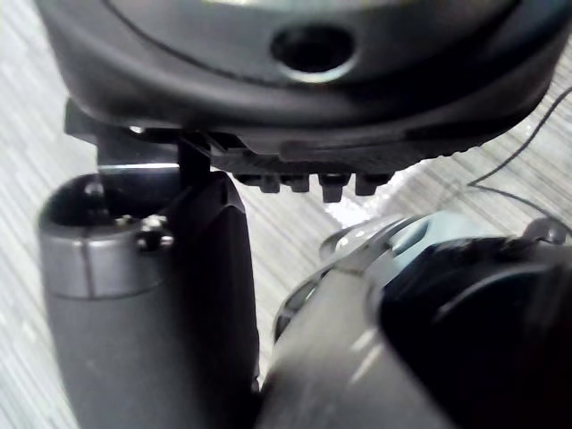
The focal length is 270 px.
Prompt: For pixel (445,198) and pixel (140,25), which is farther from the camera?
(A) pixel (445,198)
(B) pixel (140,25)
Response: (A)

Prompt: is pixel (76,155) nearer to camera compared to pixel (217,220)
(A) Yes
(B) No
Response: (B)

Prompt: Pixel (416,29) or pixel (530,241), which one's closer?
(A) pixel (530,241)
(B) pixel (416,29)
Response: (B)

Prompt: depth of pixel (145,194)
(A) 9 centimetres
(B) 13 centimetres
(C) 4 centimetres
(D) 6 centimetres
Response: (D)

